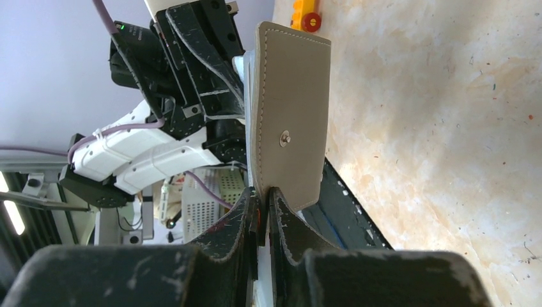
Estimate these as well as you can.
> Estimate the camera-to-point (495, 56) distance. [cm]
Somewhere near 17.8 cm.
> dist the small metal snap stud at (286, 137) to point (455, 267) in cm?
Looks like 11.1 cm.
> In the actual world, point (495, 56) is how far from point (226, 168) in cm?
Straight line: 83.7 cm.
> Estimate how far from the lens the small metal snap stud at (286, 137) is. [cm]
14.0 cm from the camera.
